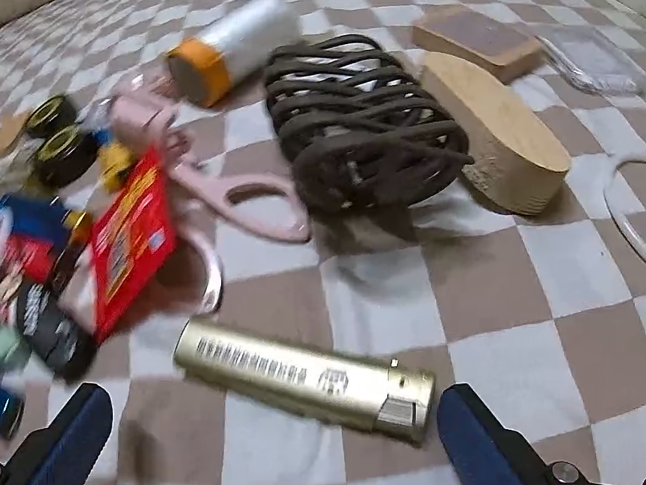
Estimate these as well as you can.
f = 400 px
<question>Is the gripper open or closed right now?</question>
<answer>The gripper is open.</answer>
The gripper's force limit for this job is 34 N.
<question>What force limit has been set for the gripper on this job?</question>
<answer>The force limit is 34 N.</answer>
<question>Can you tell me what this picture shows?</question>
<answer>A gripper is poised over a checkered cloth scattered with small items, including a lighter, pink scissors, a bundle of dark cord, a red packet and some block-shaped objects.</answer>
<question>Give me the width of the gold lighter @ (x=306, y=389), please.</question>
<answer>2.1 cm</answer>
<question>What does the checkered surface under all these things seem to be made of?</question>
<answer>Woven fabric</answer>
